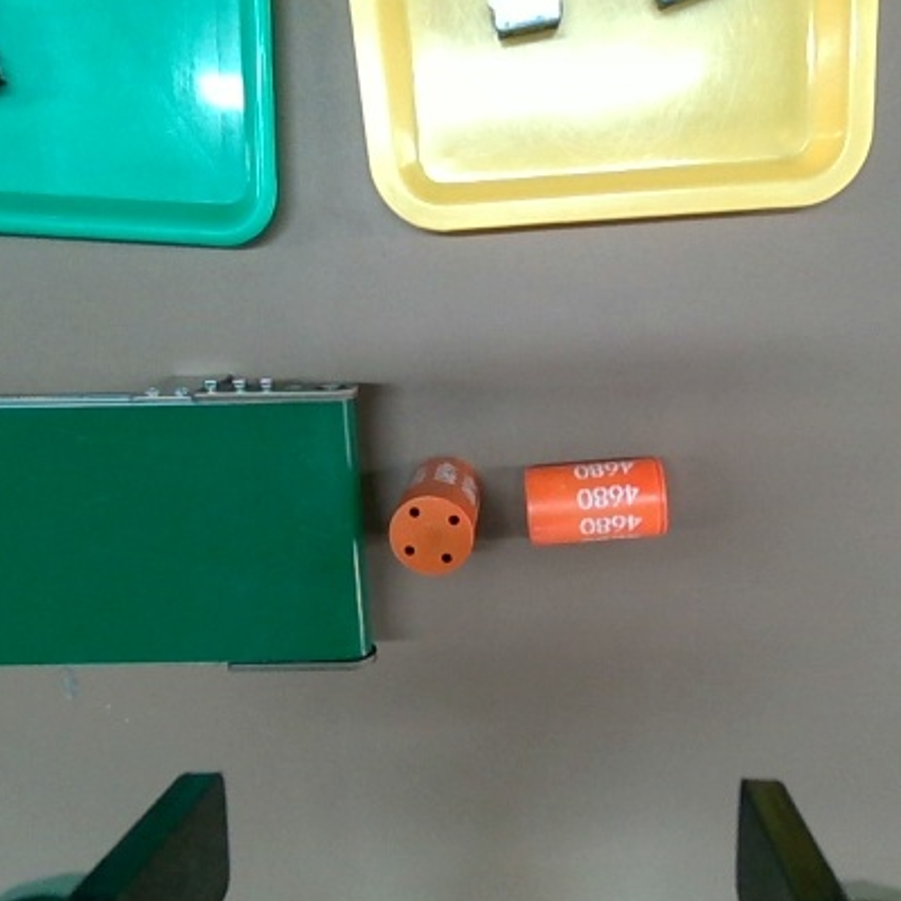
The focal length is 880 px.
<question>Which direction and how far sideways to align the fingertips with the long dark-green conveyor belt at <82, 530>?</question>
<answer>23.7 centimeters left to line up with the long dark-green conveyor belt at <82, 530>.</answer>
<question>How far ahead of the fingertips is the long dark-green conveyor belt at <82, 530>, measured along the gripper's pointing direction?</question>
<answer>About 30.7 centimeters, forward only.</answer>
